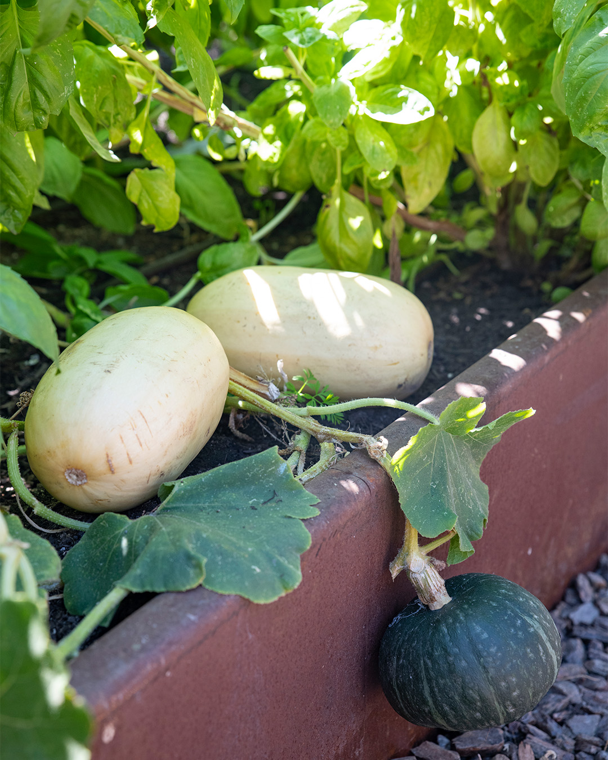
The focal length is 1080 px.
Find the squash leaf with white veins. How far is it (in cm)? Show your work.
Pixel: (201, 538)
Opposite edges: (62, 577), (314, 508)
Size in pixels = sqrt((314 - 62)^2 + (577 - 508)^2) = 261 px
Real size: about 21.4 cm
Distance from the camera = focal length * real size / size in pixels = 1080 * 21.4 / 261 = 88.6 cm
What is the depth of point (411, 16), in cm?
111.7
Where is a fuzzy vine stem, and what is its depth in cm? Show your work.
Pixel: (30, 495)
Opposite edges: (6, 445), (73, 530)
Size in pixels = sqrt((73 - 6)^2 + (530 - 445)^2) = 108 px
Real size: about 9.7 cm
Distance from the camera = focal length * real size / size in pixels = 1080 * 9.7 / 108 = 97.0 cm
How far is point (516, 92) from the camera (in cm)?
124.6
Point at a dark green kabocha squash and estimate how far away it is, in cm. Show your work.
Pixel: (470, 655)
Opposite edges: (382, 685), (555, 627)
Size in pixels = sqrt((555 - 382)^2 + (685 - 627)^2) = 182 px
Real size: about 16.2 cm
Distance from the camera = focal length * real size / size in pixels = 1080 * 16.2 / 182 = 96.1 cm
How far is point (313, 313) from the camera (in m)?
1.180
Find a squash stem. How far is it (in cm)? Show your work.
Pixel: (419, 571)
Opposite edges: (405, 518), (440, 608)
Size in pixels = sqrt((440 - 405)^2 + (608 - 518)^2) = 97 px
Real size: about 8.8 cm
Distance from the camera = focal length * real size / size in pixels = 1080 * 8.8 / 97 = 98.0 cm
